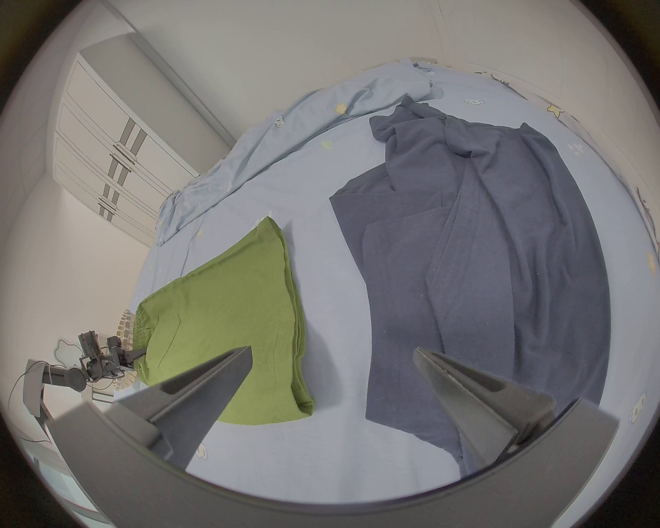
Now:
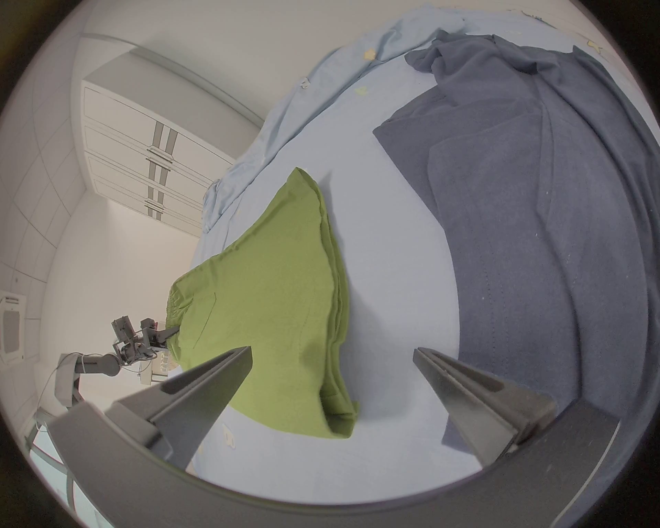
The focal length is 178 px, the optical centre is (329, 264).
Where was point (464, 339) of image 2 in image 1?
[374, 355]
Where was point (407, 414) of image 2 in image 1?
[344, 403]
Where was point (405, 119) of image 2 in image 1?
[355, 192]
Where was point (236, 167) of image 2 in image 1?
[200, 186]
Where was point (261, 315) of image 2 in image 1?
[232, 339]
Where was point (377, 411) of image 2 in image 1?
[325, 403]
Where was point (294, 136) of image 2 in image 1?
[262, 171]
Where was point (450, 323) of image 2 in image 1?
[367, 345]
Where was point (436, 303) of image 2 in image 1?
[358, 333]
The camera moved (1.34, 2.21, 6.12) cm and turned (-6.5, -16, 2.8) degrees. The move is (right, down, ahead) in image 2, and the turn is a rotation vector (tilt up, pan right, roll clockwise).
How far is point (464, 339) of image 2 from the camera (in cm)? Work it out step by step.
In image 1: (374, 355)
Lens distortion: too large to triangulate
Depth by eye ≈ 7.2 cm
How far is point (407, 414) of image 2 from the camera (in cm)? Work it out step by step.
In image 1: (344, 403)
Lens distortion: too large to triangulate
Depth by eye ≈ 7.7 cm
